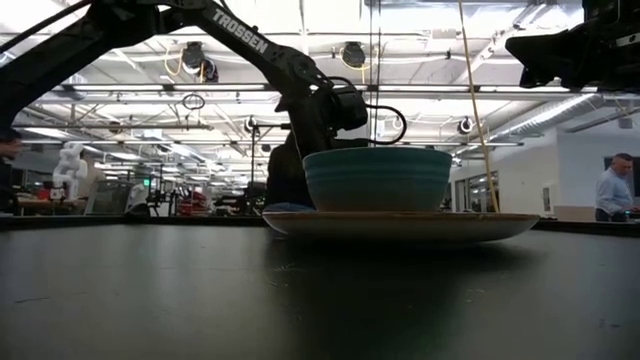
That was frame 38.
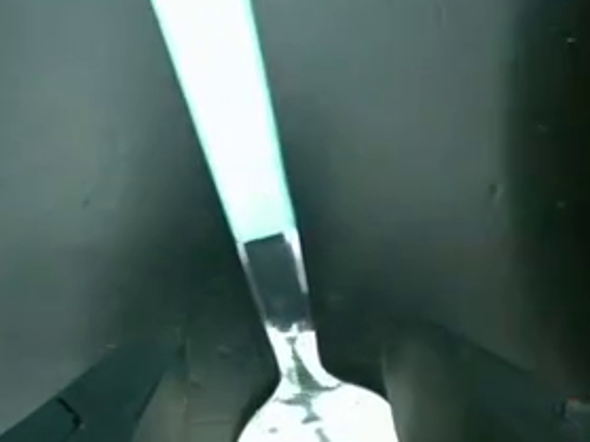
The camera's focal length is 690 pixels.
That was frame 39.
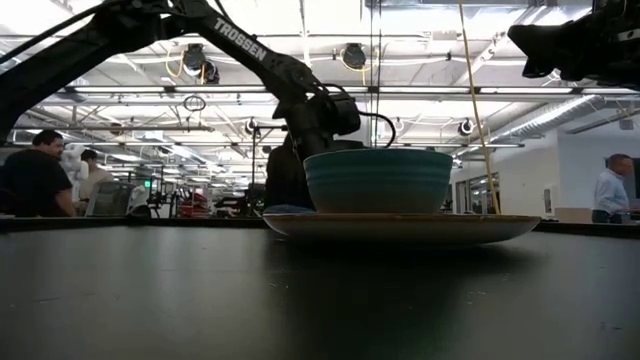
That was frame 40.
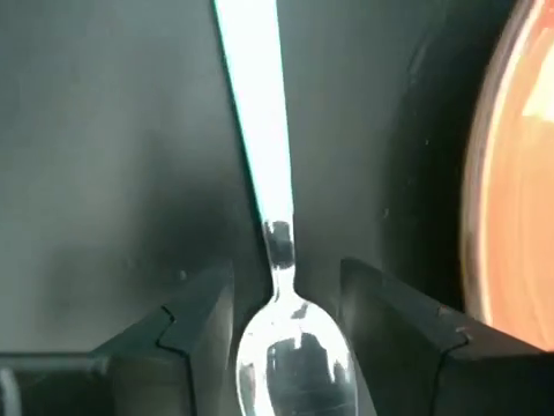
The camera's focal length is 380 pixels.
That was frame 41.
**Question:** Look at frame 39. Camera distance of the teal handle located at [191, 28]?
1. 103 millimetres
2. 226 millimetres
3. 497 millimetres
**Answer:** 1

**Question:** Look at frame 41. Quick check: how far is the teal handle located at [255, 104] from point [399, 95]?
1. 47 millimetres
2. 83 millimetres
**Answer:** 1

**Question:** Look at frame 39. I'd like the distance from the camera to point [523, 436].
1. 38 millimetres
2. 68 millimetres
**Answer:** 2

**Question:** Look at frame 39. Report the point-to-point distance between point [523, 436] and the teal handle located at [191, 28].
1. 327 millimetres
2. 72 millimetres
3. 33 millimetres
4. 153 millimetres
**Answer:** 2

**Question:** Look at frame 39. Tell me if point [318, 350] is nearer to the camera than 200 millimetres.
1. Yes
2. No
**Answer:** 1

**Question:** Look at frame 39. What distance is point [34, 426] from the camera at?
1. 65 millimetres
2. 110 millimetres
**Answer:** 1

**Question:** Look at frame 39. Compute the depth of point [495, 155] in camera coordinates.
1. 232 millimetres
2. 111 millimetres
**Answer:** 2

